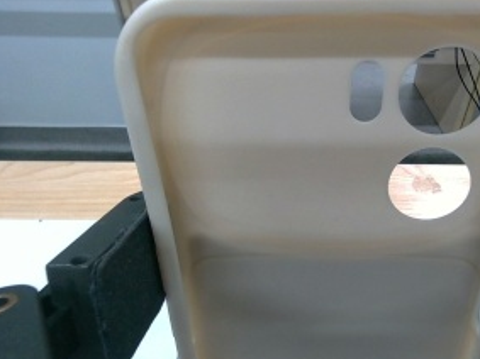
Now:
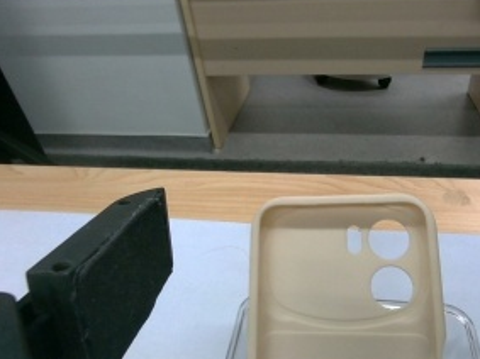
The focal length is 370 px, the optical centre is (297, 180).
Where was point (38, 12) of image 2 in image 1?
out of view
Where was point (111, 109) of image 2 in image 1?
[35, 97]
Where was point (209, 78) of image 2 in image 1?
hidden
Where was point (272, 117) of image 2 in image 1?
hidden
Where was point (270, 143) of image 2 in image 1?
hidden
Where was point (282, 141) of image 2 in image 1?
hidden
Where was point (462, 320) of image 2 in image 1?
hidden
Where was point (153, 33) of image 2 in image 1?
[82, 11]
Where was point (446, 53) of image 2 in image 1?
hidden
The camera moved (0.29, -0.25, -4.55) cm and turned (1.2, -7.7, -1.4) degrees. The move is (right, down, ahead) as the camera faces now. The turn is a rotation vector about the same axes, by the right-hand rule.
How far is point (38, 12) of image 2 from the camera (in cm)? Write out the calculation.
Same point in image 1: out of view, so can't triangulate
Depth by eye ≈ 129.1 cm
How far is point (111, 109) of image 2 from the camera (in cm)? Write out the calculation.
Same point in image 1: (35, 97)
Lens distortion: small
With the camera's turn undone = (35, 97) rotated by (-1.2, 7.7, 1.4) degrees = (106, 106)
Parallax in x = 106 - 111 = -5 px, too small to triangulate
Depth by eye ≈ 150.3 cm
